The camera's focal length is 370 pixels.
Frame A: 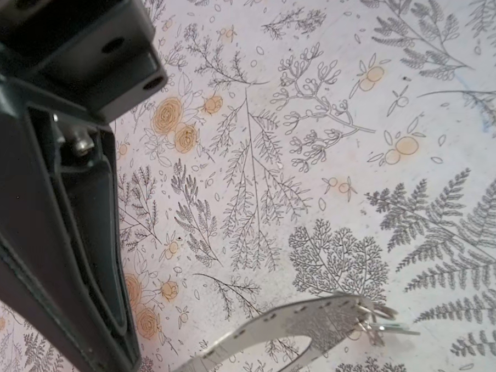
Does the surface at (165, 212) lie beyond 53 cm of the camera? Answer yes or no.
No
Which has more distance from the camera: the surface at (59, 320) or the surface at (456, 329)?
That's the surface at (456, 329).
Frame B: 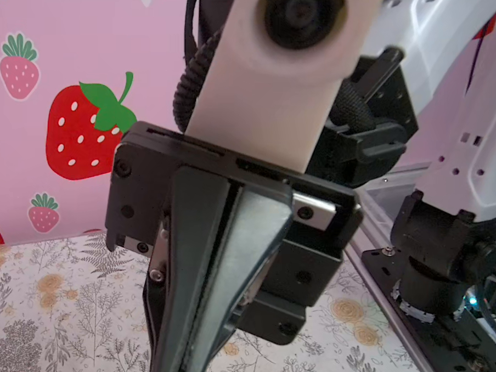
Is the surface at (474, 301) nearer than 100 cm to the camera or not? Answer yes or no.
Yes
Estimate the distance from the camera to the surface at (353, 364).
The surface at (353, 364) sits about 46.3 cm away.
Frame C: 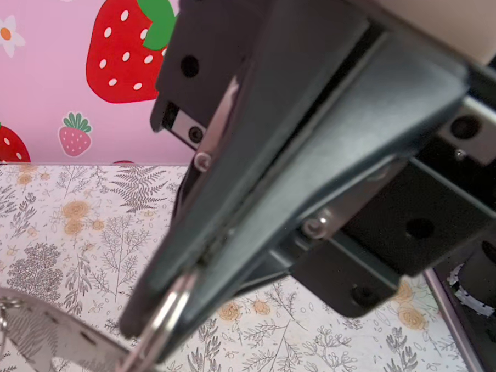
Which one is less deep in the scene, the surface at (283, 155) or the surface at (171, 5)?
Going with the surface at (283, 155).
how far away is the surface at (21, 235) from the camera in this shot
Maybe 49.1 cm.
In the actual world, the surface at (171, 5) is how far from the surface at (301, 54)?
Estimated: 55.6 cm.
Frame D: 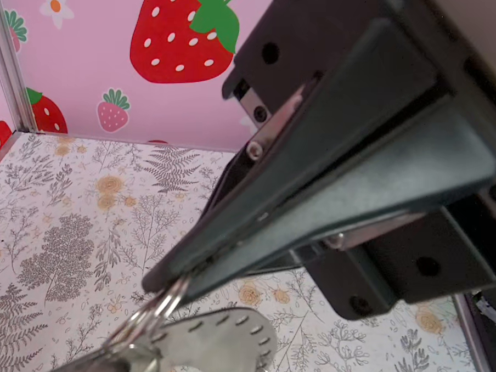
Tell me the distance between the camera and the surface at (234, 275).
Roughly 8.2 cm from the viewpoint.
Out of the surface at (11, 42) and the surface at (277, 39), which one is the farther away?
the surface at (11, 42)
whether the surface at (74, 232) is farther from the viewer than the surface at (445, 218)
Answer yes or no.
Yes
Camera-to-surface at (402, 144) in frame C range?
It's about 8.6 cm away.
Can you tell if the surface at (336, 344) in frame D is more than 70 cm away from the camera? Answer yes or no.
No
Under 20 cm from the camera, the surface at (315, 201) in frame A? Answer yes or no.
No
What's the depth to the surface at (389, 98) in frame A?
Close to 31.0 cm.
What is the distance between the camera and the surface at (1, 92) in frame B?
56.4 cm.
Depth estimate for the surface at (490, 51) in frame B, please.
Close to 41.1 cm.
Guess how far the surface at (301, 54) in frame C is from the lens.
8.8 cm.
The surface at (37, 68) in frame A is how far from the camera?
Somewhere near 8.5 cm.
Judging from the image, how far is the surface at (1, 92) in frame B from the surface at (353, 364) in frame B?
Close to 64.8 cm.
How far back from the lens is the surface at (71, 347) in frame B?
44.9 cm, roughly.
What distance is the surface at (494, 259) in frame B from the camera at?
Roughly 45.1 cm.
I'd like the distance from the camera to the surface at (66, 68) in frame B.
I'd estimate 57.7 cm.
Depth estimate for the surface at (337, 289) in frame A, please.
The camera is 28.2 cm from the surface at (337, 289) in frame A.
